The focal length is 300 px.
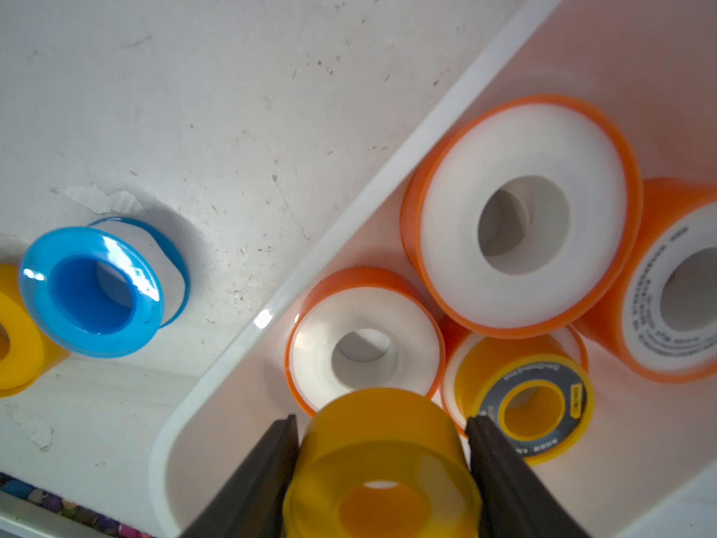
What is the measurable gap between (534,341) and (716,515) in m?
0.260

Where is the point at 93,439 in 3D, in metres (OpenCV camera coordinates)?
(-0.147, 0.088, 0.181)

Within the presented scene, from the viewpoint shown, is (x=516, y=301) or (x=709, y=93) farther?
(x=709, y=93)

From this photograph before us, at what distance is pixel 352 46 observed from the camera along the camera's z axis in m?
0.125

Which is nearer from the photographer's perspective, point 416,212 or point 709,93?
point 416,212

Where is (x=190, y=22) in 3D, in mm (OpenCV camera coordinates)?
(-67, -92, 123)

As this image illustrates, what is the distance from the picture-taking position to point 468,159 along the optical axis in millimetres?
87

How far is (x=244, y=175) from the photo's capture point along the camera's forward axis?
0.140 m

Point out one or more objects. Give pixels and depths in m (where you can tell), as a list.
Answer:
- orange spools (522,214)
- yellow spool (382,465): 0.080 m
- blue-white spool (94,285): 0.151 m
- black-and-yellow spool (530,409): 0.132 m
- storage box (261,321): 0.088 m

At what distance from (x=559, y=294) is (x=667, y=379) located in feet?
0.196

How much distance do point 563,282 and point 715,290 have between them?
6.3 cm

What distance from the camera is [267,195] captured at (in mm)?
143

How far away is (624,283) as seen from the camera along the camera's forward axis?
0.097 meters

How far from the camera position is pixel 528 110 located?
83mm

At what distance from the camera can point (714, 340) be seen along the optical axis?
0.349ft

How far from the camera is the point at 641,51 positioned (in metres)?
0.124

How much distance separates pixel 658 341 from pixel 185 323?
8.17 inches
